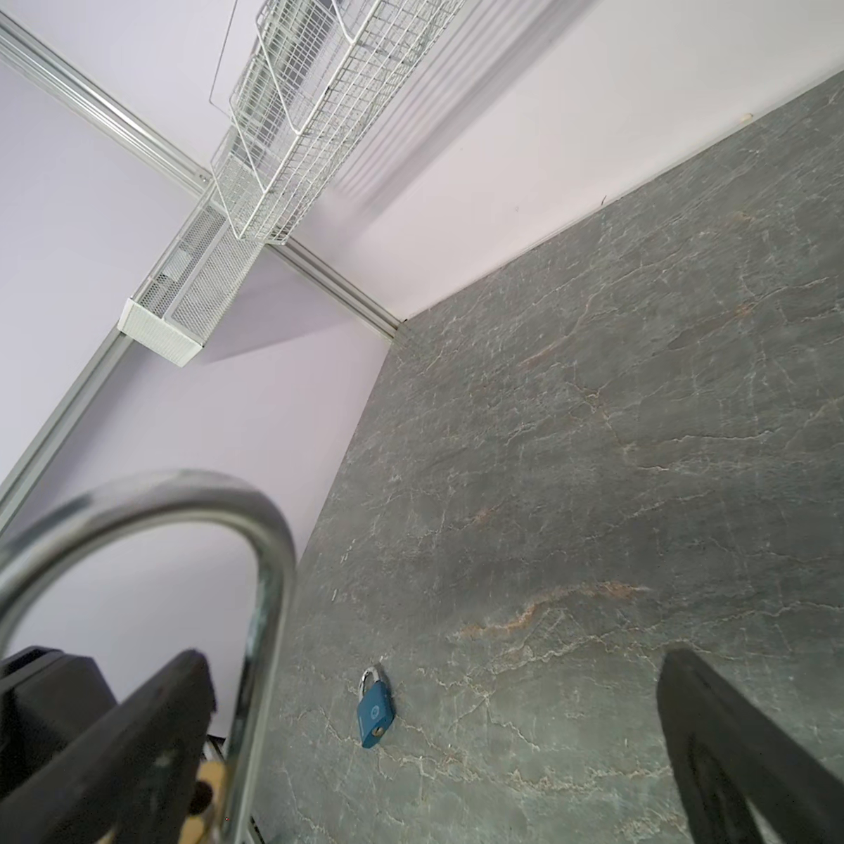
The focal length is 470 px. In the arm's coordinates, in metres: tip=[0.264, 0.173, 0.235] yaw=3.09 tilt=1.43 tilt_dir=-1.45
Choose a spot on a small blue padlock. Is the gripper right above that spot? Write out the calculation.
Small blue padlock: at (377, 707)
Where the gripper would land: (429, 677)
Error right in the picture ≈ -0.314 m
Error up in the picture ≈ 0.128 m (as if seen from straight overhead; perspective puts the point's pixel below the landing spot)
Picture right, in the arm's axes = (cos(yaw), sin(yaw)) = (cos(3.09), sin(3.09)) = (-0.999, 0.052)
Picture up, in the arm's axes = (-sin(yaw), cos(yaw)) = (-0.052, -0.999)
Move = error right × picture right + error up × picture up = -0.314 × (-0.999, 0.052) + 0.128 × (-0.052, -0.999) = (0.307, -0.144) m
Goal = tip + move = (0.264, 0.173) + (0.307, -0.144) = (0.571, 0.029) m
Distance to move = √(0.307² + (-0.144)²) = 0.339 m
Lined up (within 0.02 m)? 0.339 ≥ 0.02, so no
